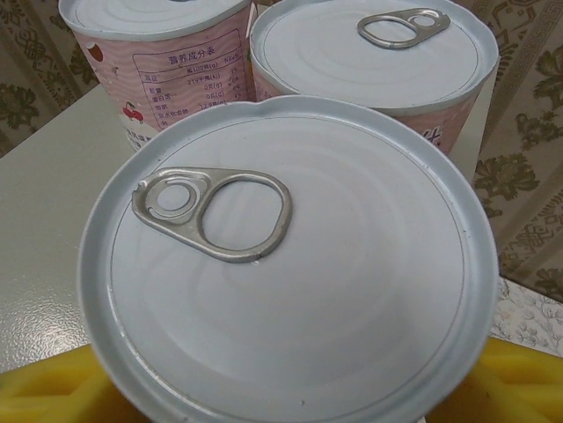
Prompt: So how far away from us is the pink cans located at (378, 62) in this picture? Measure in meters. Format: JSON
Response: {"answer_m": 0.100}

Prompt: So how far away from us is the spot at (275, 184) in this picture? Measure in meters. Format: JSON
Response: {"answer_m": 0.066}

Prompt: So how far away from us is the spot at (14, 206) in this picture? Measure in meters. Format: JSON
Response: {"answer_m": 0.150}

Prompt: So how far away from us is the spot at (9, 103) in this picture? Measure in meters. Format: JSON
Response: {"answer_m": 0.509}

